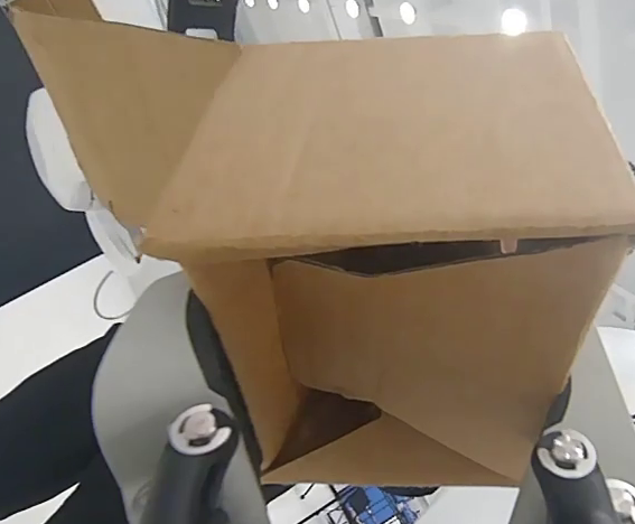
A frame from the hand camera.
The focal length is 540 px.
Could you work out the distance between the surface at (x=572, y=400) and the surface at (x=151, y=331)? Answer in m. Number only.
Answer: 0.080
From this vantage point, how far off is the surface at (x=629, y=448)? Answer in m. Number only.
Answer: 0.085
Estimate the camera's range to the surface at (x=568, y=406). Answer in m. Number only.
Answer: 0.094
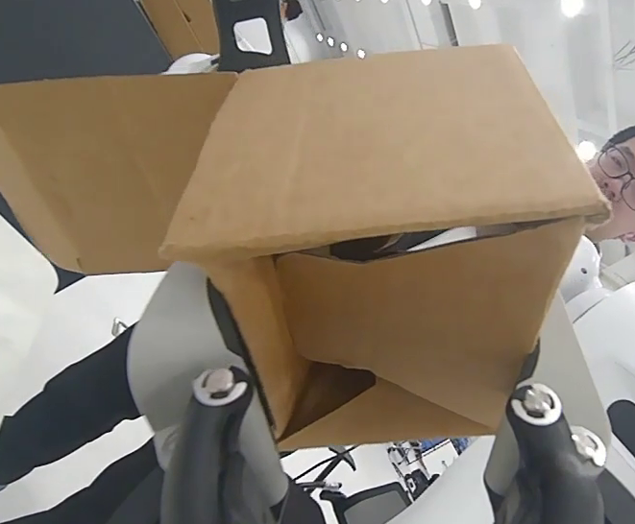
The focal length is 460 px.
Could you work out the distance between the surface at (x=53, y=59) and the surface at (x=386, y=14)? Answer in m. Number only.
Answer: 6.297
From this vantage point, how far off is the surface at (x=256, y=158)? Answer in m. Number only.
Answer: 0.098
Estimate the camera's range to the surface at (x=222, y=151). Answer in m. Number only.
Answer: 0.102
